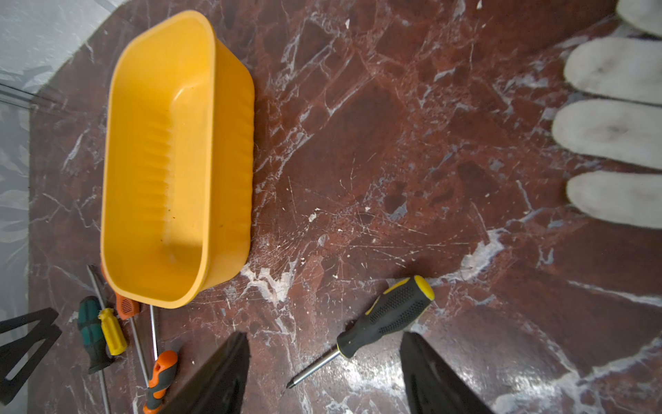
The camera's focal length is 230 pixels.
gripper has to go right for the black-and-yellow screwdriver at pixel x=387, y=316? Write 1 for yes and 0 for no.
1
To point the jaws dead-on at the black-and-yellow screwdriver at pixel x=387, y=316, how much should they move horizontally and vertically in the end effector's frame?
4 cm right, 5 cm down
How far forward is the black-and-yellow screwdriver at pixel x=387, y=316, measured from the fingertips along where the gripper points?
5 cm
